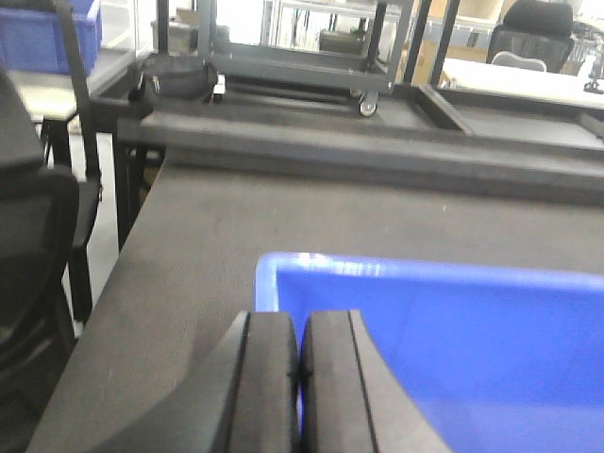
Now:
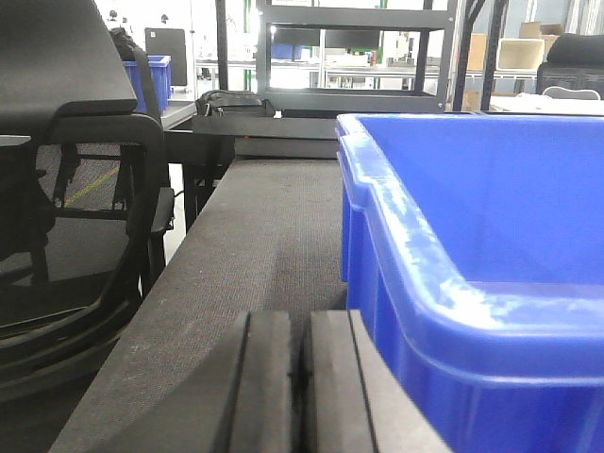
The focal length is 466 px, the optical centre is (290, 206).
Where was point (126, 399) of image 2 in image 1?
out of view
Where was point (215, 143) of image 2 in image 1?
hidden
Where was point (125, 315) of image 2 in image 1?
[42, 334]
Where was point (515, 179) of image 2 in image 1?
[428, 325]
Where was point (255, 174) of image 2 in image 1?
[185, 195]
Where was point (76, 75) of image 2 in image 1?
out of view
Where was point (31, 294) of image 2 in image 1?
out of view
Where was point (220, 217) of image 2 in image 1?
[140, 273]
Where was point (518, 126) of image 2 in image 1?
[436, 283]
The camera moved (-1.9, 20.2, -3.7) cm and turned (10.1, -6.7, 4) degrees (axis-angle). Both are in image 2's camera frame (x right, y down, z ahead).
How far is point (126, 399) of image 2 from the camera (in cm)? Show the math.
Match in image 1: out of view, so can't triangulate
Depth ≈ 33.0 cm
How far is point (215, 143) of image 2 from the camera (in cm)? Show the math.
Match in image 1: hidden, so can't triangulate
Depth ≈ 138.2 cm
